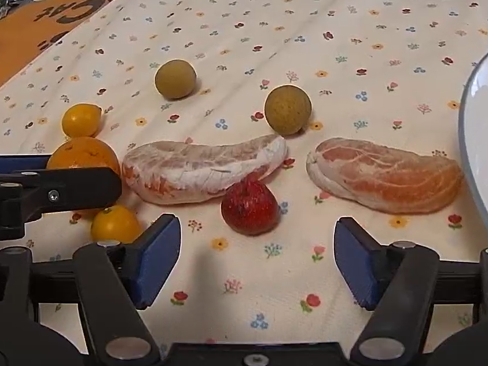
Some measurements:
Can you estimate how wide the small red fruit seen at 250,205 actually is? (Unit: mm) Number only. 24
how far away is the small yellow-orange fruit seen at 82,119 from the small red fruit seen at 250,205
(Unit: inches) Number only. 5.8
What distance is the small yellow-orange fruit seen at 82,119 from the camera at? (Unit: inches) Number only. 10.6
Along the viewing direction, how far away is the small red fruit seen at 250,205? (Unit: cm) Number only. 18.2
